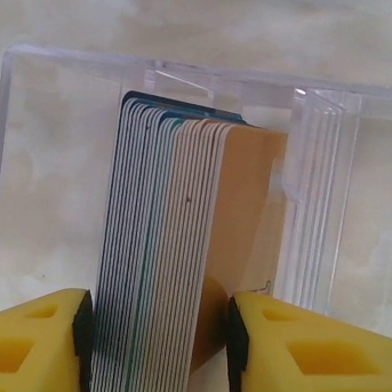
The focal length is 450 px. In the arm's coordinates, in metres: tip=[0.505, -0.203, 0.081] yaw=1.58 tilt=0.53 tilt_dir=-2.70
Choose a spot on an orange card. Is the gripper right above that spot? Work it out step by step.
Orange card: pixel (250, 181)
Going straight down, the gripper lands at: (160, 313)
Error right in the picture ≈ 0.018 m
Error up in the picture ≈ 0.027 m
Picture right, in the arm's axes = (cos(yaw), sin(yaw)) = (cos(1.58), sin(1.58)) = (-0.009, 1.000)
Picture up, in the arm's axes = (-sin(yaw), cos(yaw)) = (-1.000, -0.009)
Move = error right · picture right + error up · picture up = 0.018 · (-0.009, 1.000) + 0.027 · (-1.000, -0.009) = (-0.027, 0.018) m
Goal = tip + move = (0.505, -0.203) + (-0.027, 0.018) = (0.478, -0.185) m
Distance to move = √((-0.027)² + 0.018²) = 0.032 m
Lined up (within 0.02 m)? 0.032 ≥ 0.02, so no
